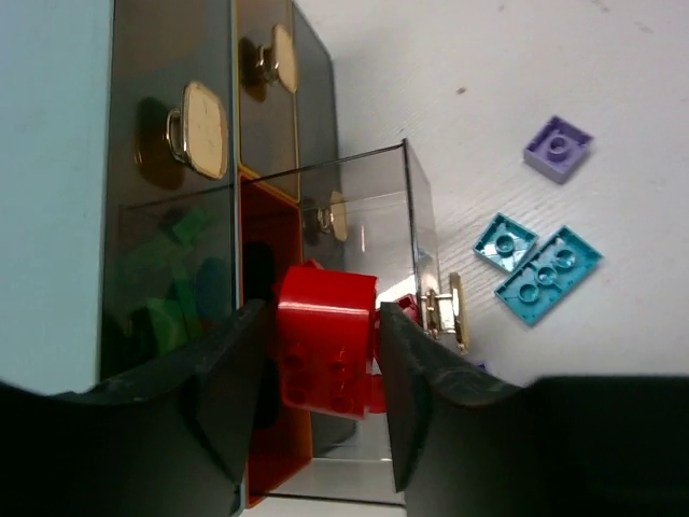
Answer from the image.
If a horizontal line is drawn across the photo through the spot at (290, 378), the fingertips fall above it.
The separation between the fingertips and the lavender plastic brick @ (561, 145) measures 0.24 m.
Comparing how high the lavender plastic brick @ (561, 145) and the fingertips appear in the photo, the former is higher.
